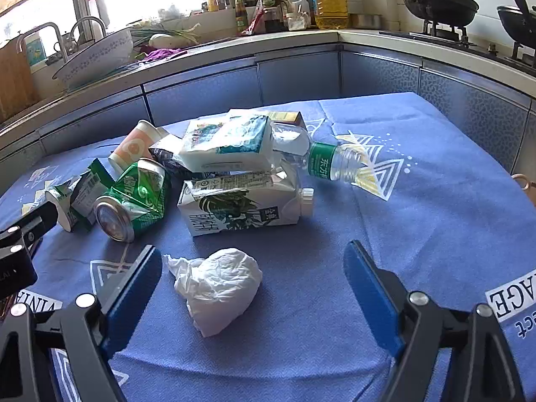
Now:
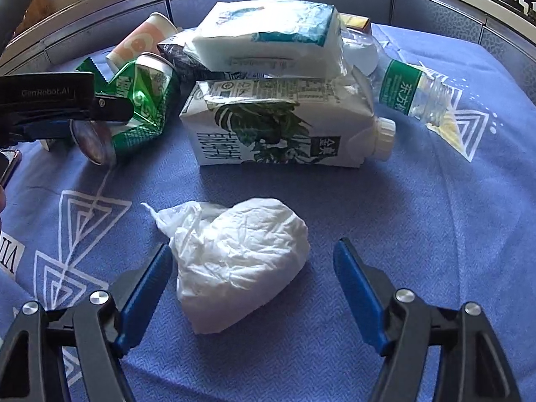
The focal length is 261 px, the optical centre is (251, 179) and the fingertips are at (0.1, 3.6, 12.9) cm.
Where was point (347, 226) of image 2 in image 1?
[291, 260]
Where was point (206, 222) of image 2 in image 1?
[196, 268]
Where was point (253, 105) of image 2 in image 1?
[221, 195]
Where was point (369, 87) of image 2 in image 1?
[295, 169]
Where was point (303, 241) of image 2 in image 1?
[255, 269]
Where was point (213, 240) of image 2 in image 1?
[203, 279]
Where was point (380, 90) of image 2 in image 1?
[308, 167]
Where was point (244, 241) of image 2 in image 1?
[221, 276]
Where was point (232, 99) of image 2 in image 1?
[208, 192]
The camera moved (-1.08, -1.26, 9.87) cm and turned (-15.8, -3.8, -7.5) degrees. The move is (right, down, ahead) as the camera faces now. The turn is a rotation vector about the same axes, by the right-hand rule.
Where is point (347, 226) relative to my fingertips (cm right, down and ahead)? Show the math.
In image 1: (291, 260)
Lens distortion: too large to triangulate
Depth: about 15.1 cm
Right of the camera: about 5.9 cm
Down from the camera: about 2.9 cm
From the fingertips = (right, down, depth) - fingertips = (5.9, 2.9, 15.1) - (0.1, 3.6, 12.9) = (5.8, -0.7, 2.2) cm
Between the fingers? no
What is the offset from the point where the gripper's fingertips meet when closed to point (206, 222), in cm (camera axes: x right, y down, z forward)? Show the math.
In image 1: (196, 268)
Lens distortion: too large to triangulate
Depth: about 12.8 cm
Right of the camera = (x - centre x) * depth / focal length = (206 - 251) * 12.8 / 261 = -2.2 cm
Down from the camera = (y - centre y) * depth / focal length = (222 - 179) * 12.8 / 261 = 2.1 cm
From the fingertips = (right, down, depth) - fingertips = (-2.2, 2.1, 12.8) - (0.1, 3.6, 12.9) = (-2.3, -1.5, -0.1) cm
Between the fingers? maybe
